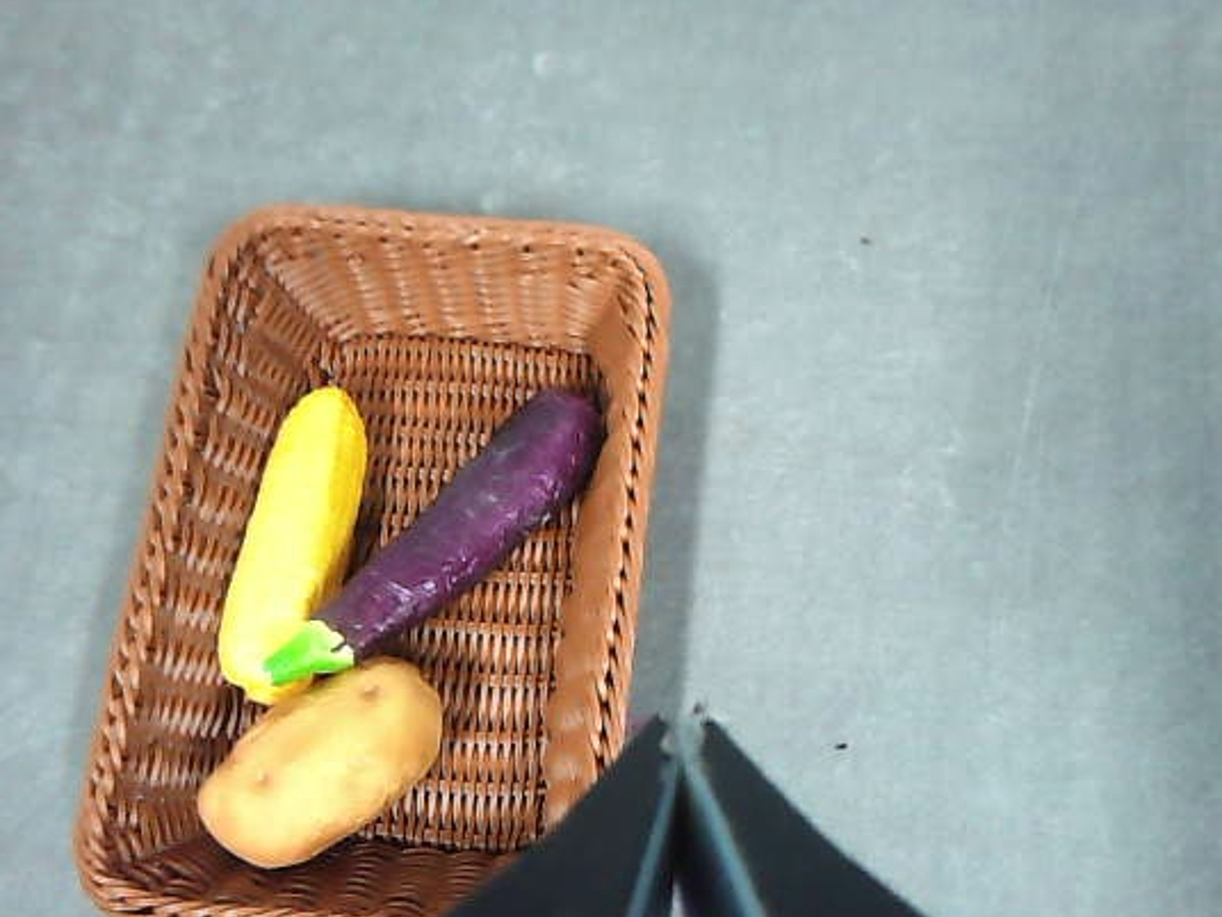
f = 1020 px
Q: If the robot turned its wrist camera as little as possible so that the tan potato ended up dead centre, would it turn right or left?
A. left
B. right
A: A.
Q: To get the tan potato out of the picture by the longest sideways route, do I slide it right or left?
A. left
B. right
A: B.
